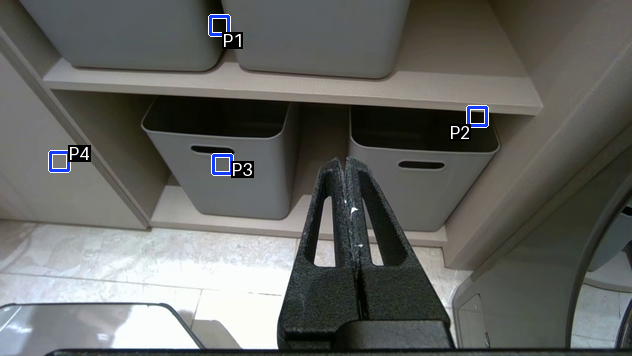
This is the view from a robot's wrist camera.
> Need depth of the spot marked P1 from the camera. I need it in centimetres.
45.5 centimetres
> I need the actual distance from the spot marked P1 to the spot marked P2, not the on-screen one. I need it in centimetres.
50.7 centimetres
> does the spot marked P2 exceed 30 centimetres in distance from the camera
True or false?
True
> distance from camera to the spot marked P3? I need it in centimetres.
61.6 centimetres
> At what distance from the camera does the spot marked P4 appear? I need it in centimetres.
59.2 centimetres
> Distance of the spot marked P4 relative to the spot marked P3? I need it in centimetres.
30.4 centimetres
